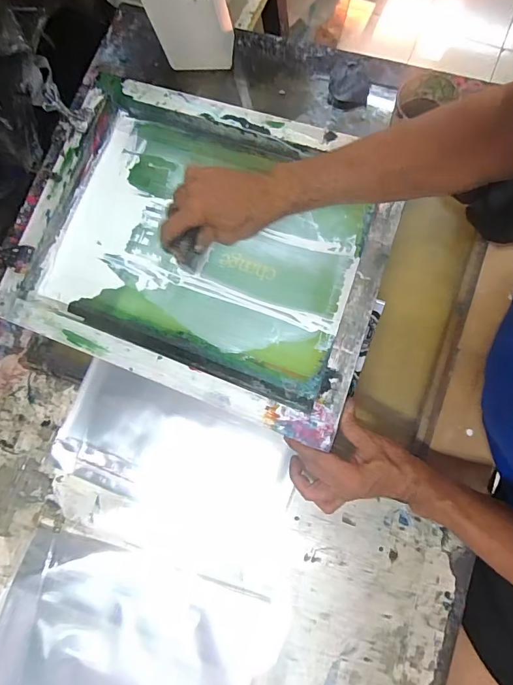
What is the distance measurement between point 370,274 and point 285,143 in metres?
0.206

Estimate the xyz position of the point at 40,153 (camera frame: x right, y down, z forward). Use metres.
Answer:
(-0.370, -0.328, 0.720)

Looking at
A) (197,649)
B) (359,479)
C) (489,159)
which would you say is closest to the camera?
(489,159)

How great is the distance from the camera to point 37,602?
20.48 inches

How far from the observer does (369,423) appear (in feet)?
1.738

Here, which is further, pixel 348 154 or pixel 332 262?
pixel 332 262

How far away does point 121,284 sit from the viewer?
1.827 ft

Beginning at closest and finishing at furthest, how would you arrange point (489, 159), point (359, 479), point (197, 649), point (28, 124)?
point (489, 159)
point (359, 479)
point (197, 649)
point (28, 124)

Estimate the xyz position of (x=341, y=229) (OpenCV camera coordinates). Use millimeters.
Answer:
(108, -145, 500)

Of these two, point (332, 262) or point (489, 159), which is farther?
point (332, 262)

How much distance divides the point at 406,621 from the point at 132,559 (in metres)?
0.327

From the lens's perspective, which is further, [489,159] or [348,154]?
[348,154]

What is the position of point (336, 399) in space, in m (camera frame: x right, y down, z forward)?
(0.088, 0.061, 0.439)

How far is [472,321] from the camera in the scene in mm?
485

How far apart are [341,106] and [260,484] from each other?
1.717 feet

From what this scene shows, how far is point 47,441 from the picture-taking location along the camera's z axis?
1.827ft

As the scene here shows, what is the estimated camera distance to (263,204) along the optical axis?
1.319 ft

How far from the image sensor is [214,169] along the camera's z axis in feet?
1.389

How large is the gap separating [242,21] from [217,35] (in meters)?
0.191

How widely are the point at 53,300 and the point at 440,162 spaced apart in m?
0.502

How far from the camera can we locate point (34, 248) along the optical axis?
0.545 meters

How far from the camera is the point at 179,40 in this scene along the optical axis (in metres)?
0.544

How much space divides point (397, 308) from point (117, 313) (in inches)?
14.82
